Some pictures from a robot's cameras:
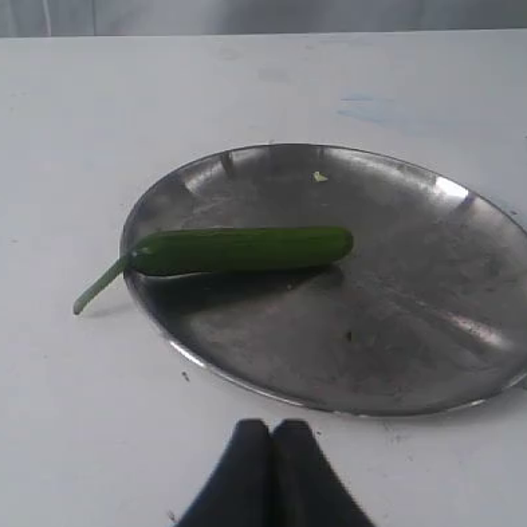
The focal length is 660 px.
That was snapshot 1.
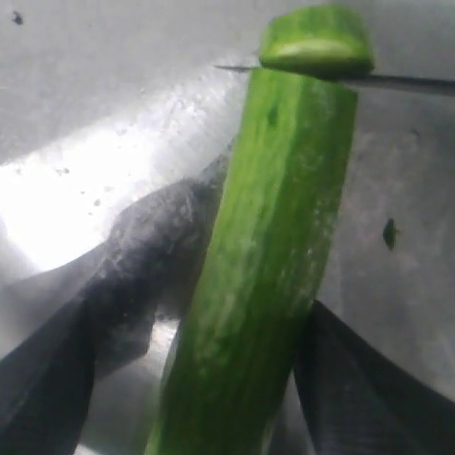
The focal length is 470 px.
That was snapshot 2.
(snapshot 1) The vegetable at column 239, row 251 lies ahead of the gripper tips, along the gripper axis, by twenty-three centimetres.
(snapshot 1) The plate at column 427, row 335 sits twenty-four centimetres from the gripper's fingertips.
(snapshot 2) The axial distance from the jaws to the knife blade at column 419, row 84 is two centimetres.
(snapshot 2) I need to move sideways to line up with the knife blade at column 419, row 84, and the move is six centimetres right.
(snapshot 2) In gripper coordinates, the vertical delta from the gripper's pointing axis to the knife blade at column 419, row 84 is six centimetres up.
